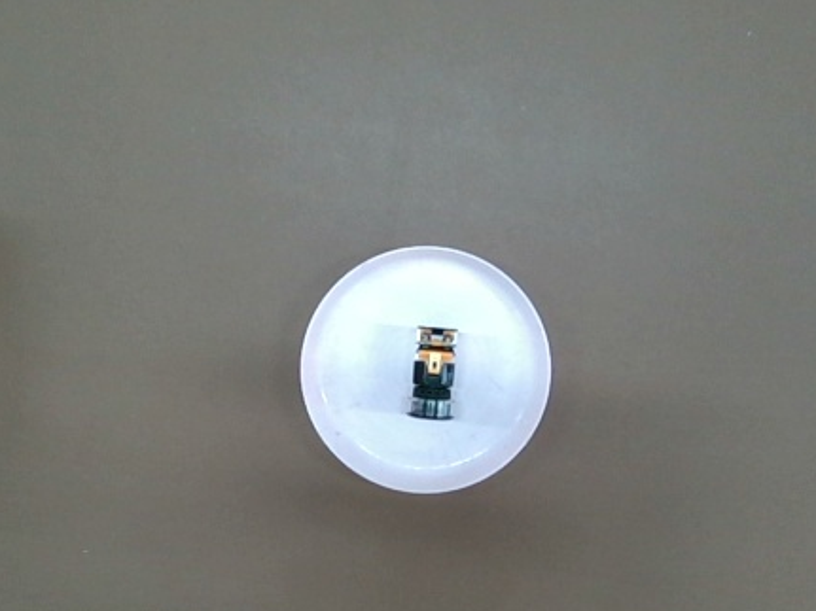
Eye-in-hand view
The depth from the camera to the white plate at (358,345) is 55.1 centimetres.
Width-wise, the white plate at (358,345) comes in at 18.4 centimetres.
